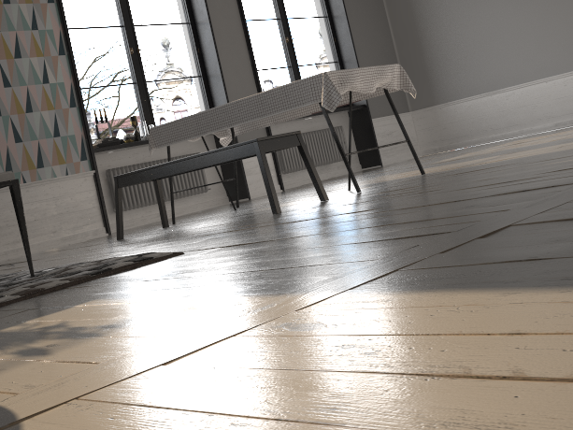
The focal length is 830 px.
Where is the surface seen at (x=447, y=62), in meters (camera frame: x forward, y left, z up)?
(10.41, -2.01, 1.91)

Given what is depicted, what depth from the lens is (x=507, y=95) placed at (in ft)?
32.7

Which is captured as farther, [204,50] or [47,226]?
[204,50]

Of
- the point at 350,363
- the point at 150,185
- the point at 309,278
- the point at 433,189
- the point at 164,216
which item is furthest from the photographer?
the point at 150,185

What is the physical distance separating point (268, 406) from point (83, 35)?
45306 mm

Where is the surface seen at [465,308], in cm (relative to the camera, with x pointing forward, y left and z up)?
(126, -26, -14)

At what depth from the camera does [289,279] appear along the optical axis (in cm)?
198

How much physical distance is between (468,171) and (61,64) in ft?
13.2

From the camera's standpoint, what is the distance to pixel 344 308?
148 cm

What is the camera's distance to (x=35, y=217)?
22.7 ft

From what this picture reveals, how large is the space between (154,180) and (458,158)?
2.74 m

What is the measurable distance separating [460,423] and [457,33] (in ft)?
32.6

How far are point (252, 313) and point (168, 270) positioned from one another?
1.28 meters

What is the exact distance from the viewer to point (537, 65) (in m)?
9.64

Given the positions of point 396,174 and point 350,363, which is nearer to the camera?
point 350,363

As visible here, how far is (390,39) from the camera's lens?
10.8 m

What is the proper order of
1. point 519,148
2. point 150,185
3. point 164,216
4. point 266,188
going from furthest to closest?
point 150,185 > point 519,148 > point 164,216 > point 266,188

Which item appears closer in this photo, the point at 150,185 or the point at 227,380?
the point at 227,380

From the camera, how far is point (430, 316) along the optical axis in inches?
49.8

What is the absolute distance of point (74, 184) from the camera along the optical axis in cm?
721

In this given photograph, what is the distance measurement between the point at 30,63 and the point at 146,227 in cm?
177

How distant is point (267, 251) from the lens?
274 centimetres

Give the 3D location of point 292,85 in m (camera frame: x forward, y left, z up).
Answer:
(5.36, -0.04, 0.84)
